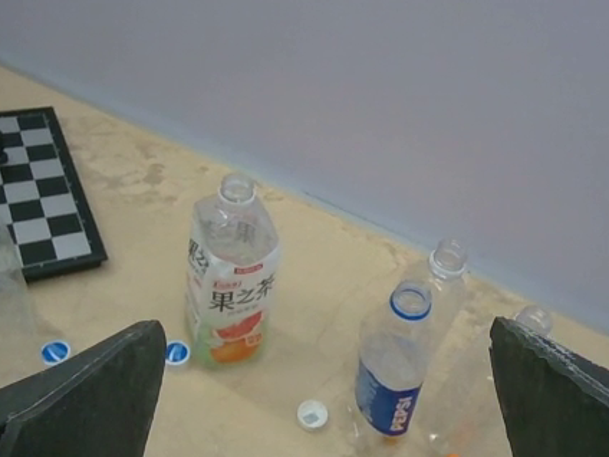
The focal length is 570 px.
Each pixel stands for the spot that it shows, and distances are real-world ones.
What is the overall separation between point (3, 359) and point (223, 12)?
491mm

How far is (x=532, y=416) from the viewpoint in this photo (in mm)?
114

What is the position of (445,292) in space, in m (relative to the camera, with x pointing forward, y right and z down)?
(0.484, 0.123, 0.056)

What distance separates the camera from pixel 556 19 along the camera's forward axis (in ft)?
1.879

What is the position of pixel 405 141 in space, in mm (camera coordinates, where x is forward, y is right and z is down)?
(726, 130, -111)

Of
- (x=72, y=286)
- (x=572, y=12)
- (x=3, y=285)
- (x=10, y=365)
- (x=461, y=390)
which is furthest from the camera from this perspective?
(x=72, y=286)

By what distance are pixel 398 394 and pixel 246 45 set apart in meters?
0.498

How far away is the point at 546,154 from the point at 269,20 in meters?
0.373

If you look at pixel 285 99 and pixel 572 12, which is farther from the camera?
pixel 285 99

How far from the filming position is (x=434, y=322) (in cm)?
49.4

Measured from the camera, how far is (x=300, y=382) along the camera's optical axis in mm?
596

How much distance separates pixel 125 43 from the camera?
0.832 meters

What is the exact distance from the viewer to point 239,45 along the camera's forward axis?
2.469 ft

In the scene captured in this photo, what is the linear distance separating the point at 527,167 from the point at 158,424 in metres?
0.505

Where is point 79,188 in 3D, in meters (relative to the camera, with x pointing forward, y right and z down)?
(0.725, -0.281, -0.049)

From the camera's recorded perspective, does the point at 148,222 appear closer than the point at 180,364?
No

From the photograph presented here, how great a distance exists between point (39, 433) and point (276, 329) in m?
0.562

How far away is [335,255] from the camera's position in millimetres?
745

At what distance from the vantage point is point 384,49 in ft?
2.203

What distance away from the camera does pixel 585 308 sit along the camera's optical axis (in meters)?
0.743

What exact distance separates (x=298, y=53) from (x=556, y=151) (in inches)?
13.21

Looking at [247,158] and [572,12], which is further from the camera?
[247,158]

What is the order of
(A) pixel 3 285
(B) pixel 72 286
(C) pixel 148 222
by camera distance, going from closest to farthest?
1. (A) pixel 3 285
2. (B) pixel 72 286
3. (C) pixel 148 222
